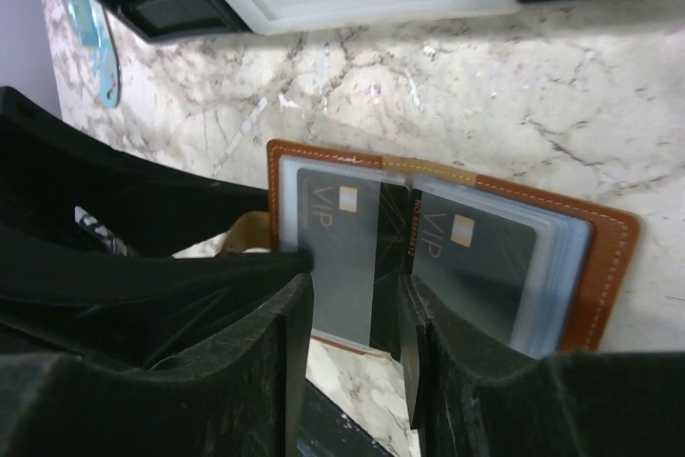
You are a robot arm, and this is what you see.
Would the thin credit card at (471,249) be on the right or left hand side of a person facing the camera head-on?
A. left B. right
A
Which side of centre, left or right, is the only one the thin credit card at (471,249) is absent from?
A. right B. left
B
